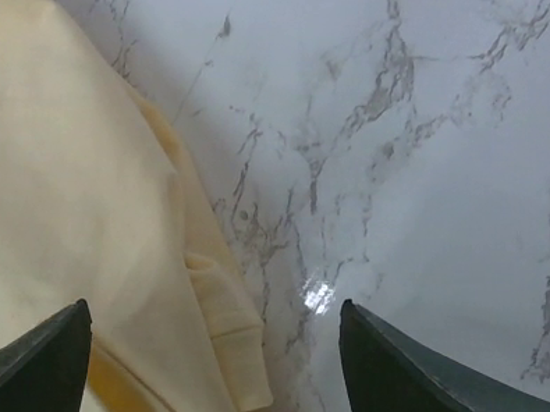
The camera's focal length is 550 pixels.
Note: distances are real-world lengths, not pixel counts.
the spot at [18, 237] → the spot at [9, 386] length ... 10 cm
more remote of the spot at [297, 13] and the spot at [178, 280] ... The spot at [297, 13]
relative depth the spot at [91, 22] wrt the spot at [18, 237] ... 7 cm
the spot at [527, 301] distance to camera ... 15 cm
more distant: the spot at [9, 386] or the spot at [508, 173] ... The spot at [508, 173]
Euclidean distance the spot at [178, 280] to the spot at [91, 22] ... 15 cm
